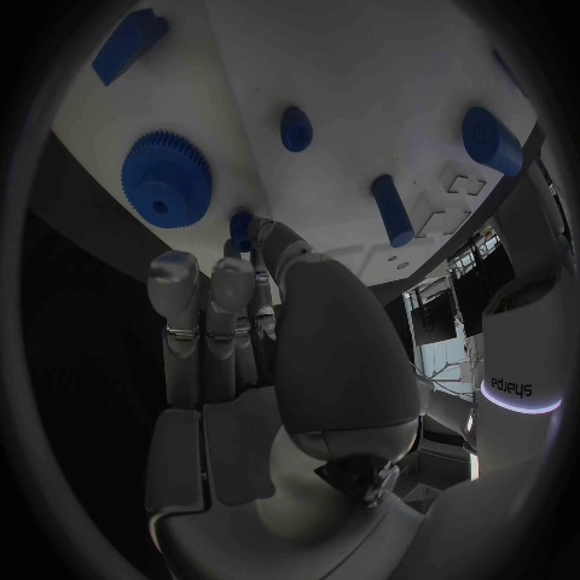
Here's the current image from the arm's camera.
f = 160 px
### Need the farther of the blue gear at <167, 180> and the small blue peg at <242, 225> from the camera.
the small blue peg

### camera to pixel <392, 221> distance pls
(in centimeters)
Maybe 8.2 centimeters.

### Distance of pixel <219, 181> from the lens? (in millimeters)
Its depth is about 96 millimeters.

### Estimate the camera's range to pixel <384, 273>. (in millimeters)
Depth: 270 millimeters.

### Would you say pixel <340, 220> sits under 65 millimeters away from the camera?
No.

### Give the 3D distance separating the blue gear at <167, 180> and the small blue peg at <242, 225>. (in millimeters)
Just about 64 millimeters.

